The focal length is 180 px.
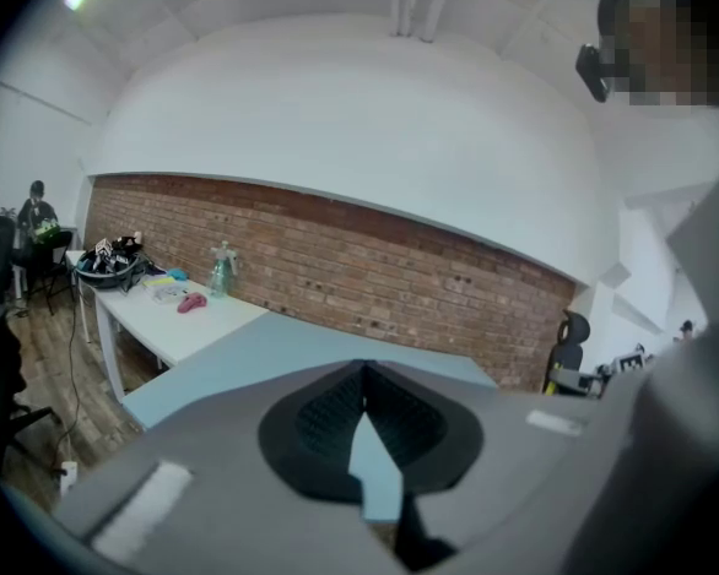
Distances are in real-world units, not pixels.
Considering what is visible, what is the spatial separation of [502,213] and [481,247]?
0.218 meters

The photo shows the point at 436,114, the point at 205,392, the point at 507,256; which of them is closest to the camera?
the point at 205,392

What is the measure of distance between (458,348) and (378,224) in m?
0.844

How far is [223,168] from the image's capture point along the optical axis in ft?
2.416

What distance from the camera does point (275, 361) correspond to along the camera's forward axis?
1.909 feet

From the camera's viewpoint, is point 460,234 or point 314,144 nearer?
point 314,144

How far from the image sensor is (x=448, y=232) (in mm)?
906

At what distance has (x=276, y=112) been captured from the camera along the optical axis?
688 millimetres

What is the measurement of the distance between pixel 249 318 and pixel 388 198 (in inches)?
33.44

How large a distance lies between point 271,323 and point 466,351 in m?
1.096

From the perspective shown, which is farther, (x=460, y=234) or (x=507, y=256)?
(x=507, y=256)

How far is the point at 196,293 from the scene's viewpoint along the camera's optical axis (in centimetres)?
73.1

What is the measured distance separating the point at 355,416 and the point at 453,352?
1.102 metres

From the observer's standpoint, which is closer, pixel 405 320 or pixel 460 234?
pixel 460 234

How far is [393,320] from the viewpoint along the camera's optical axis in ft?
3.196

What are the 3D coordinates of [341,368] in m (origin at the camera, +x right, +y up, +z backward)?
(-0.010, -0.046, -0.101)

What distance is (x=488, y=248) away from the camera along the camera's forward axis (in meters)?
0.916

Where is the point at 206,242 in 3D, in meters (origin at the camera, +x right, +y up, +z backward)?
(-0.929, 0.264, -0.921)

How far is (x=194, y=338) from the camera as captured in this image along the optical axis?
1.678 ft

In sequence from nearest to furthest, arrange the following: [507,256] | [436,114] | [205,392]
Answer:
1. [205,392]
2. [436,114]
3. [507,256]

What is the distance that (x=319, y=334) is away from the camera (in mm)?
888

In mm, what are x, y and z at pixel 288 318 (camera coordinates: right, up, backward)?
(-377, -167, -956)

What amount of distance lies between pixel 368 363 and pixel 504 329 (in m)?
1.283
